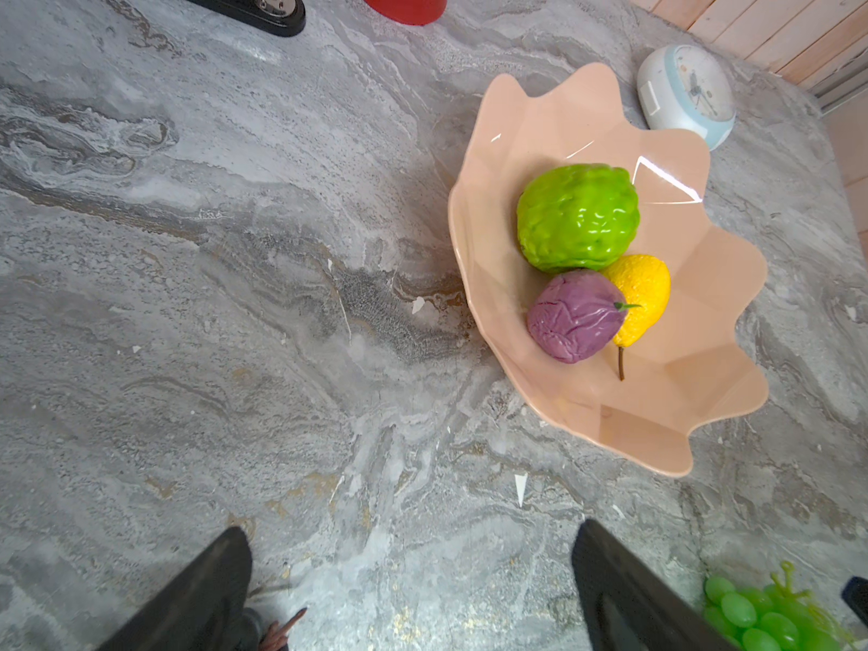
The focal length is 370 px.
Q: Can you tell if your hand is to the left of the fruit bowl near (694, 381)?
A) Yes
B) No
A: A) Yes
Q: Which is farther from the fingertips of the gripper in this image, the bumpy lime-green ball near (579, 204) or the yellow fruit near (640, 274)?
A) the yellow fruit
B) the bumpy lime-green ball
A: A) the yellow fruit
Q: In the image, going from the fruit bowl near (694, 381) to the bumpy lime-green ball, is the direction up or down?
A) up
B) down
A: A) up
Q: If the gripper's fingertips can travel only 0.081 metres, is the purple fruit near (579, 313) out of reach?
A) Yes
B) No
A: A) Yes
